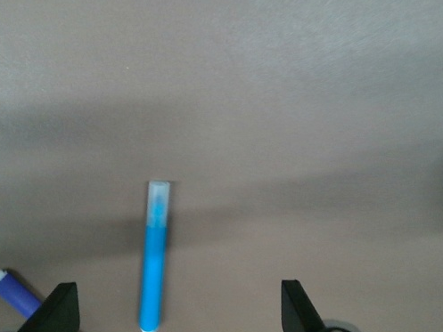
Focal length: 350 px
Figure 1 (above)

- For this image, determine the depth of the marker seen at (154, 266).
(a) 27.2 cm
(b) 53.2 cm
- (a)
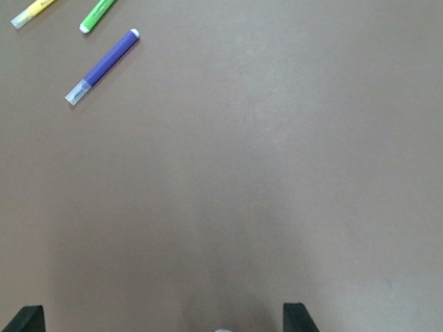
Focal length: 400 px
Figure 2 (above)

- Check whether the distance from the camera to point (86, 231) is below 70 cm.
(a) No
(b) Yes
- (b)
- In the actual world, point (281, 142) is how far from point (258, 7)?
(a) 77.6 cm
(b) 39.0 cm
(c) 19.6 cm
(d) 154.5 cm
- (c)
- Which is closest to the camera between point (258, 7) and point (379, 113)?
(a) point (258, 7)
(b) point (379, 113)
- (b)
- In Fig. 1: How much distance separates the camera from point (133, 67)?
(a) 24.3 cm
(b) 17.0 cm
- (a)
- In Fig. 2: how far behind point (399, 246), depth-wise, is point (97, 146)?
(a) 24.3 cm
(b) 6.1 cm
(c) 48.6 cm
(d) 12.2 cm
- (d)
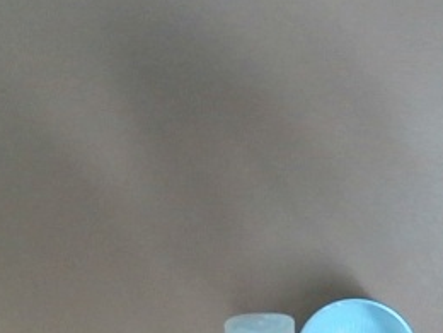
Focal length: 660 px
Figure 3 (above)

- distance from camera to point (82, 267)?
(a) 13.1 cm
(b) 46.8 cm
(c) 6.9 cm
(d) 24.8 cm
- (b)
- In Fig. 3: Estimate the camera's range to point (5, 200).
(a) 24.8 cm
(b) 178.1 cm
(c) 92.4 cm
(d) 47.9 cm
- (d)
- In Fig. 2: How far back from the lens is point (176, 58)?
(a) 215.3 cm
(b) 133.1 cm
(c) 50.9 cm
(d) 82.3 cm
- (c)
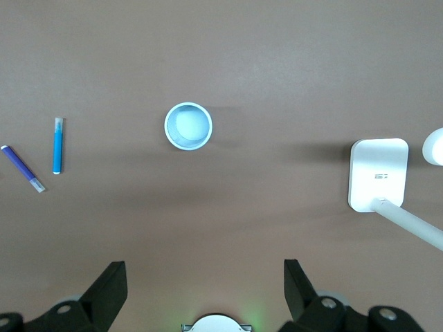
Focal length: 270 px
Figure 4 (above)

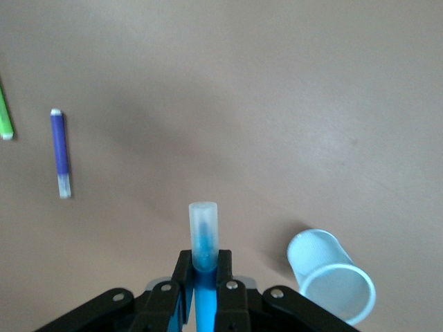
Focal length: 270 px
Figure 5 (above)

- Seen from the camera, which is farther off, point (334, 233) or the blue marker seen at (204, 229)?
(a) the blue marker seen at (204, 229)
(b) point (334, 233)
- (b)
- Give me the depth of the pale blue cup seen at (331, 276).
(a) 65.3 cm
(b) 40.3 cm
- (b)
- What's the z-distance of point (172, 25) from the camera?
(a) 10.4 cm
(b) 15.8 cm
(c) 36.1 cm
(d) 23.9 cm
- (c)
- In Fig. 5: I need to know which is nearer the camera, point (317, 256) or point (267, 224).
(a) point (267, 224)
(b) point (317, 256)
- (b)
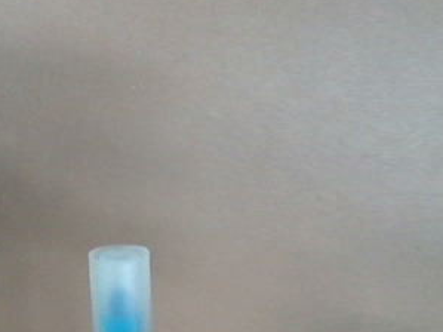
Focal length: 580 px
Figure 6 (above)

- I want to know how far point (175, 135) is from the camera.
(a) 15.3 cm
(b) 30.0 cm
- (b)
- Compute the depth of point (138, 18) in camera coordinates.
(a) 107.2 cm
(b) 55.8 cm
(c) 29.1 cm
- (c)
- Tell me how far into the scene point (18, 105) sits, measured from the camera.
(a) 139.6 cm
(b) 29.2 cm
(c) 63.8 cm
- (b)
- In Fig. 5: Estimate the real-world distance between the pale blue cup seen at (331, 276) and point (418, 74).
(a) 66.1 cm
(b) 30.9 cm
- (b)
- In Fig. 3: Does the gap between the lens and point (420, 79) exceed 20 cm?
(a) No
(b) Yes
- (b)
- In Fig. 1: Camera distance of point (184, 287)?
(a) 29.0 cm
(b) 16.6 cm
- (a)
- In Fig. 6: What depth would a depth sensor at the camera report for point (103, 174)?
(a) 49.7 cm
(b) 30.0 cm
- (b)
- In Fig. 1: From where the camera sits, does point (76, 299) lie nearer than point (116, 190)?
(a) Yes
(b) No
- (a)
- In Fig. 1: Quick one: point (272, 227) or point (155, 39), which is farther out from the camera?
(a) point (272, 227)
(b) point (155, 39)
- (a)
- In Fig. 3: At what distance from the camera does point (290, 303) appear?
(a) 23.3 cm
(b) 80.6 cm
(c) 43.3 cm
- (c)
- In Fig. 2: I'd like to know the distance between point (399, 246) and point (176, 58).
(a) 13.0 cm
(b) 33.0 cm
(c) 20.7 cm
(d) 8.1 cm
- (b)
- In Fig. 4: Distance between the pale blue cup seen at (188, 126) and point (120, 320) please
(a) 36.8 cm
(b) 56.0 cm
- (b)
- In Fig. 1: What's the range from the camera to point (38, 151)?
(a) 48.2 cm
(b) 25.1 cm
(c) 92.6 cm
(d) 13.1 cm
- (b)
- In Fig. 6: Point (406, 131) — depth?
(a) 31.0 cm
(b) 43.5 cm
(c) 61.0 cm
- (a)
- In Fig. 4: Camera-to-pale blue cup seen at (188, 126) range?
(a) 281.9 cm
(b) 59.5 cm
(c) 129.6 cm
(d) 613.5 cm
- (b)
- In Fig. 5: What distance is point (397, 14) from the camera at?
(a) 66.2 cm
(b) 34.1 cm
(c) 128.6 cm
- (b)
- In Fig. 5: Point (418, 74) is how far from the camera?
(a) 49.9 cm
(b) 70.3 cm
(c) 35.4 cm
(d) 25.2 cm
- (c)
